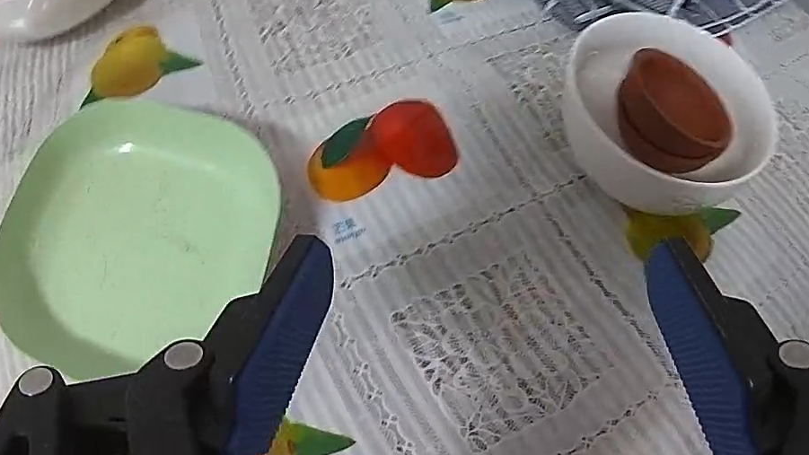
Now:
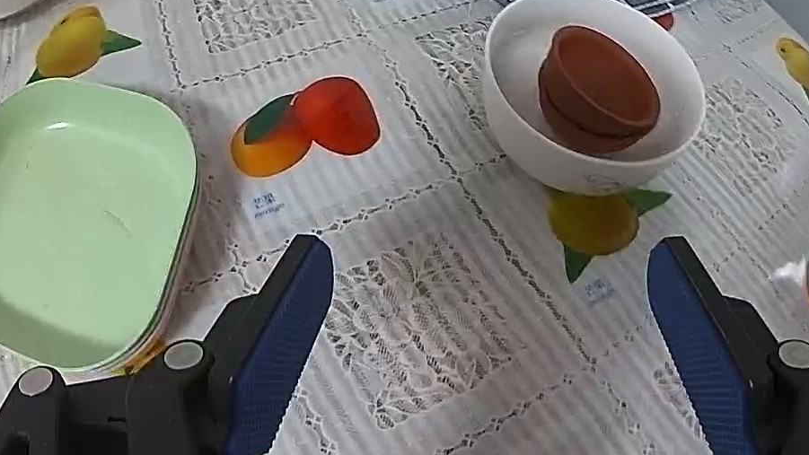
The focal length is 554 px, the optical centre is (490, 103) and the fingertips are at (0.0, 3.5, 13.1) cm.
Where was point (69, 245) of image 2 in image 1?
[137, 272]
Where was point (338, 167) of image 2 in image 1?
[419, 190]
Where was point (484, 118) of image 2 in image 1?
[564, 140]
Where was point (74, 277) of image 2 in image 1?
[143, 305]
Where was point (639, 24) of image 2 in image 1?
[709, 45]
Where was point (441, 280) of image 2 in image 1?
[527, 302]
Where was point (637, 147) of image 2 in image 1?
[711, 167]
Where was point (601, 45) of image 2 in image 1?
[675, 67]
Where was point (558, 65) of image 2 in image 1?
[640, 86]
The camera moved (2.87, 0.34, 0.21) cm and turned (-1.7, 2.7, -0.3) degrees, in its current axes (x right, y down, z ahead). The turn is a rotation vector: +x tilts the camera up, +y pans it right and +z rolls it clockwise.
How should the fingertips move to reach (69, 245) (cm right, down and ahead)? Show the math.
In image 1: (137, 272)
Lens distortion: too large to triangulate
Estimated depth: about 20.5 cm
Right of the camera: about -20.4 cm
Down from the camera: about 6.9 cm
Offset = (right, down, depth) - fingertips = (-20.4, 6.9, 20.5) - (0.0, 3.5, 13.1) = (-20.4, 3.4, 7.4) cm
Is that point where the fingertips would close? no
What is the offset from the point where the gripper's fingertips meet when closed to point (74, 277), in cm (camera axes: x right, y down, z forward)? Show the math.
In image 1: (143, 305)
Lens distortion: too large to triangulate
Estimated depth: about 19.7 cm
Right of the camera: about -19.6 cm
Down from the camera: about 8.2 cm
Offset = (right, down, depth) - fingertips = (-19.6, 8.2, 19.7) - (0.0, 3.5, 13.1) = (-19.6, 4.7, 6.6) cm
Is that point where the fingertips would close? no
